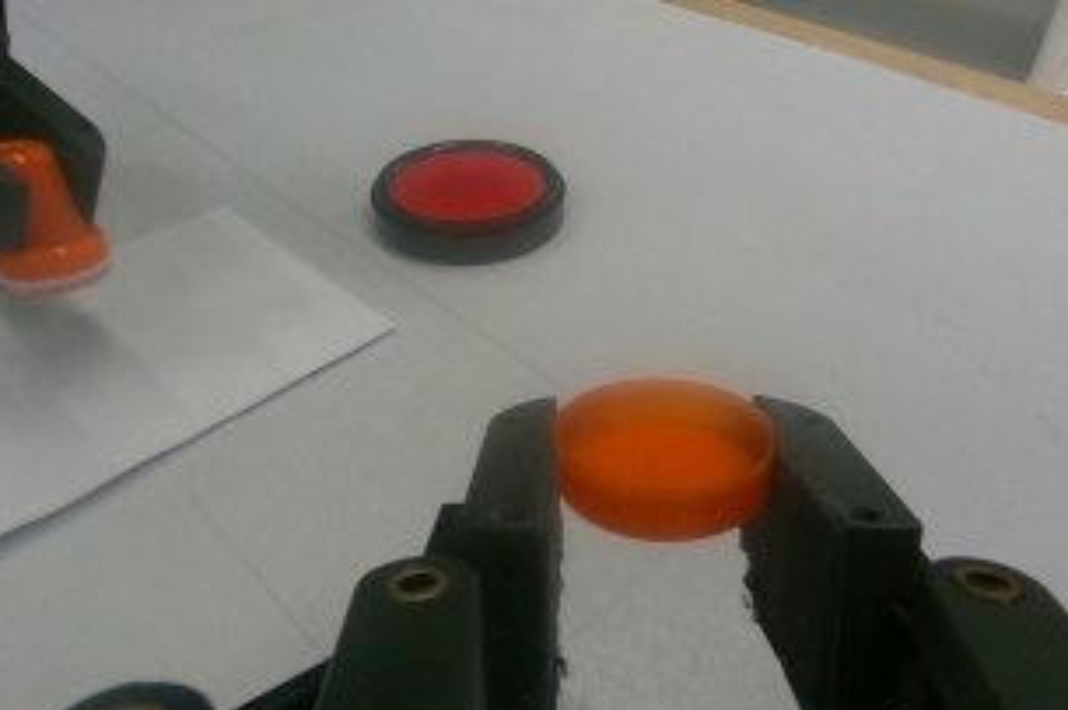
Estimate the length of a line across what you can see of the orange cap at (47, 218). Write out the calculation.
True size: about 3.6 cm
Opposite edges: (45, 143), (50, 290)
Size in pixels = sqrt((50 - 45)^2 + (290 - 143)^2) = 147 px
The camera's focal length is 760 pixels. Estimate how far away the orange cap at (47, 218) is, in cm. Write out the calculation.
Depth = focal length * true size / size in pixels = 760 * 3.6 / 147 = 18.6 cm
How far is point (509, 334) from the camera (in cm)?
23.0
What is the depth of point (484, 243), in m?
0.250
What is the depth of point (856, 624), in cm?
7.4
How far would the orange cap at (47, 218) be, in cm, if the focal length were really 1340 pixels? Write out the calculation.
Depth = focal length * true size / size in pixels = 1340 * 3.6 / 147 = 32.8 cm
